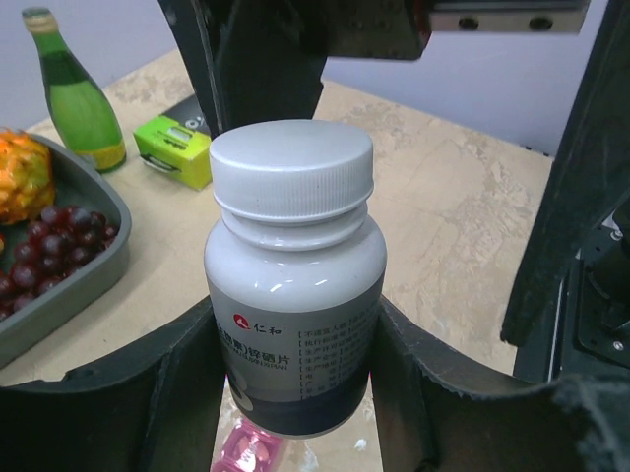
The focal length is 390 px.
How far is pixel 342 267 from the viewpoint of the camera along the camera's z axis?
0.300 feet

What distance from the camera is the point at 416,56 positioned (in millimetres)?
128

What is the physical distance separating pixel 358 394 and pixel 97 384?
3.18 inches

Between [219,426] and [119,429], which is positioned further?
[219,426]

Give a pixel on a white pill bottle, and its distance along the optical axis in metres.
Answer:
[293, 295], 0.088 metres

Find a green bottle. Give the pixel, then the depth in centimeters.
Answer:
(77, 93), 43.2 centimeters

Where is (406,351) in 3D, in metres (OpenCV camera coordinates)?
(0.020, 0.026, 0.090)

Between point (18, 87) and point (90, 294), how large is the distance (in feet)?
1.181

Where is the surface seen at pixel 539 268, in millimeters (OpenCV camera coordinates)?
(46, 6, 80)

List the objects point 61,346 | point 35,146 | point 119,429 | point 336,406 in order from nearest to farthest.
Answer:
point 119,429 → point 336,406 → point 61,346 → point 35,146

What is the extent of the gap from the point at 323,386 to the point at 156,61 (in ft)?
2.484

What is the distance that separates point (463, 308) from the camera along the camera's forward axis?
418 millimetres

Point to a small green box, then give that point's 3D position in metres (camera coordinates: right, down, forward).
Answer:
[177, 147], at (-0.176, -0.111, 0.468)

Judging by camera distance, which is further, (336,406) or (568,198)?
(336,406)

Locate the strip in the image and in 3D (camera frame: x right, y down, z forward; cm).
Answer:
(246, 447), at (-5.9, 16.6, 30.2)

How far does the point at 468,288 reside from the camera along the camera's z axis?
43.5cm

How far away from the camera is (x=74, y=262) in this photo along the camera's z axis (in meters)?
0.361

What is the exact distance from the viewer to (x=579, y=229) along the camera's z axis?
0.074 m

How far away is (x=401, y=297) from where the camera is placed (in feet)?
1.376

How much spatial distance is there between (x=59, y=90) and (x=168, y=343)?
458mm

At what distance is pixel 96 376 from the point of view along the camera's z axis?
0.074 m
